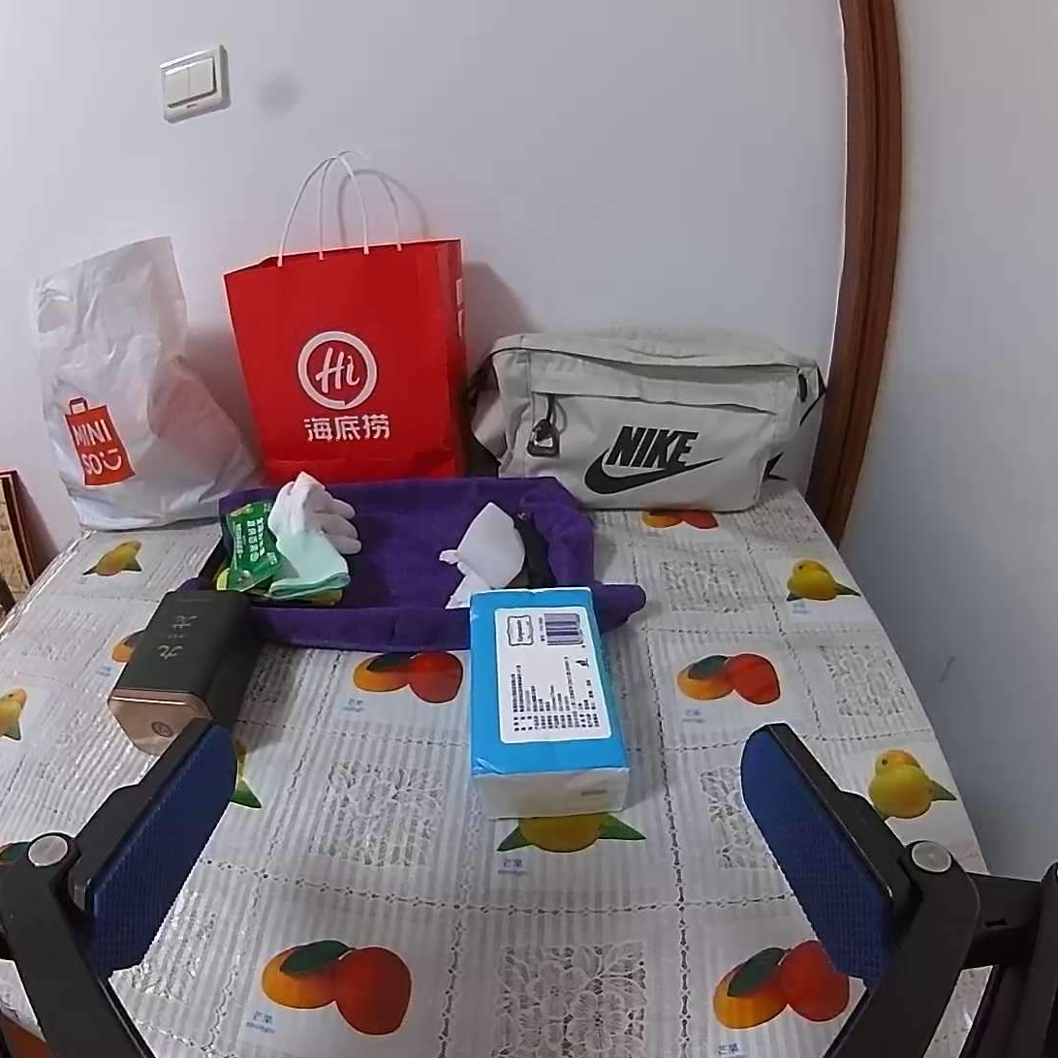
Suppose one were moved onto the camera's line of sight to the other, both keeping their distances. Which of the blue tissue pack or the green packet at 254,547 would do the blocking? -> The blue tissue pack
After a quarter turn counterclockwise, is the green packet at 254,547 below or above the blue tissue pack? -> Below
If a bug swapped left and right in a detector, which object would it wrongly call the left one, the blue tissue pack or the green packet at 254,547? -> The blue tissue pack
A robot ignoring depth compares the image sizes of the green packet at 254,547 and the blue tissue pack. Would it underestimate or overestimate the true size of the green packet at 254,547 relative to the blue tissue pack? -> Underestimate
